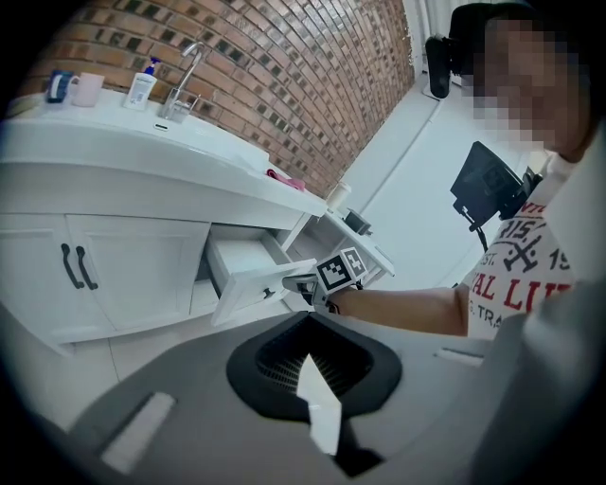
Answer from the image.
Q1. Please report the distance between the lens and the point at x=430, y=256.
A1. ~107.5 cm

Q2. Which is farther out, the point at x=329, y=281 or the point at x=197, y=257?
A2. the point at x=197, y=257

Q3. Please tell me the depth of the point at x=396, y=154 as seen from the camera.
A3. ~121.9 cm

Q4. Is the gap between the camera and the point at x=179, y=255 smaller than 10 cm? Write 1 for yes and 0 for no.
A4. 0

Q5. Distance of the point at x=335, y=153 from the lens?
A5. ~118.6 cm

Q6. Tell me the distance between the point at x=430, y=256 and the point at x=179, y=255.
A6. ~167.8 cm

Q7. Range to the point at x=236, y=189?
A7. ~25.3 cm

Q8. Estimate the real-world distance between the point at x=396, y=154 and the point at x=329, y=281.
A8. ~164.9 cm

